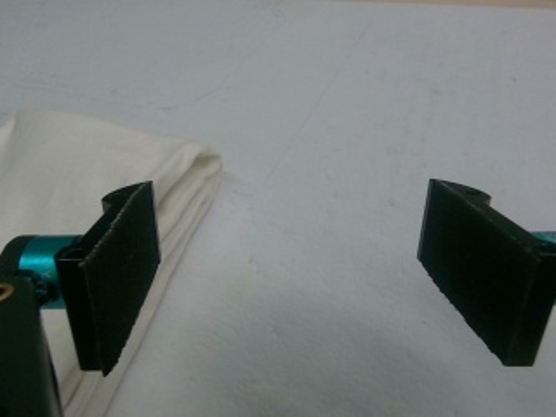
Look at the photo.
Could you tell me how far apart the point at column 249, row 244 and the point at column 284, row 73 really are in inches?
5.8
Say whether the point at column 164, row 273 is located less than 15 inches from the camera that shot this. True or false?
true
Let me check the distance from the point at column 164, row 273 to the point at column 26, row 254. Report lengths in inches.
3.1
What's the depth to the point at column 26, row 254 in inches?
2.9
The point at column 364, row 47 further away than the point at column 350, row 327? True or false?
true
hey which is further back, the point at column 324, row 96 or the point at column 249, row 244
point at column 324, row 96
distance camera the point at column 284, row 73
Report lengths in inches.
10.1
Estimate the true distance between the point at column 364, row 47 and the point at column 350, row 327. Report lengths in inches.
8.5
